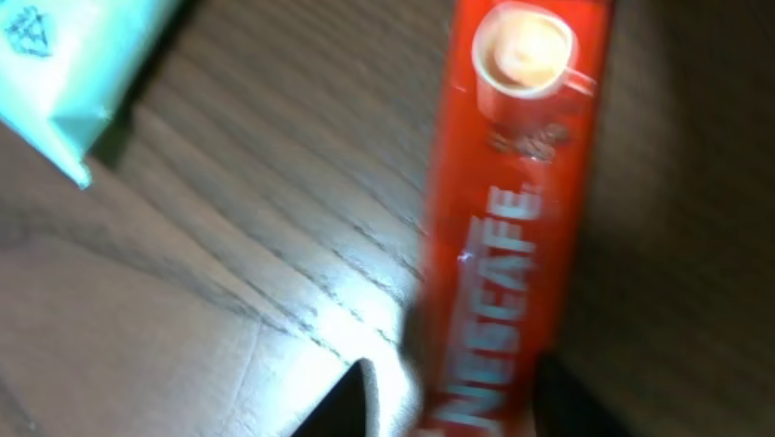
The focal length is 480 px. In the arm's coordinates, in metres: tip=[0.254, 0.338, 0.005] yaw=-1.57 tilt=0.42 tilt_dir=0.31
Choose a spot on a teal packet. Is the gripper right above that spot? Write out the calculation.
Teal packet: pixel (73, 12)
Where the gripper would land: (443, 398)
Error right in the image ~ -0.071 m
Error up in the image ~ 0.074 m
Image right, in the arm's axes = (cos(yaw), sin(yaw)) = (cos(-1.57), sin(-1.57)) = (0.001, -1.000)
Image up, in the arm's axes = (-sin(yaw), cos(yaw)) = (1.000, 0.001)
Move = error right * image right + error up * image up = -0.071 * (0.001, -1.000) + 0.074 * (1.000, 0.001) = (0.074, 0.071) m
Goal = tip + move = (0.254, 0.338) + (0.074, 0.071) = (0.328, 0.409) m
Length of the move = sqrt(0.074**2 + 0.071**2) = 0.103 m
Lined up (within 0.02 m)? 0.103 >= 0.02, so no
